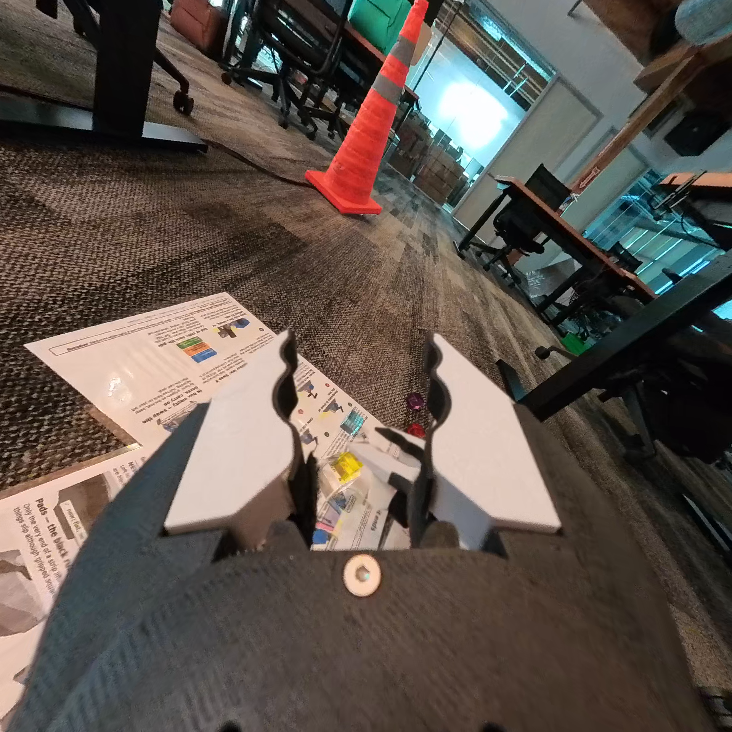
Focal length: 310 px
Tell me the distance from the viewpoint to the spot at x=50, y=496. About 25.1 cm.
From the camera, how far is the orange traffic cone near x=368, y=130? It's 127.3 cm away.
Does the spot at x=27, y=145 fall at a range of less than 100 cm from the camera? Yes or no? yes
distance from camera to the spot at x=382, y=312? I'd estimate 88.5 cm.
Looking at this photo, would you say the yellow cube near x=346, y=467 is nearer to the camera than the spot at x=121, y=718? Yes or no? no
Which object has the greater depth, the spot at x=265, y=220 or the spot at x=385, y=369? The spot at x=265, y=220, by depth.
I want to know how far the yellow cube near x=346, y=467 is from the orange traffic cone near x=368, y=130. Roughly 141.5 cm.
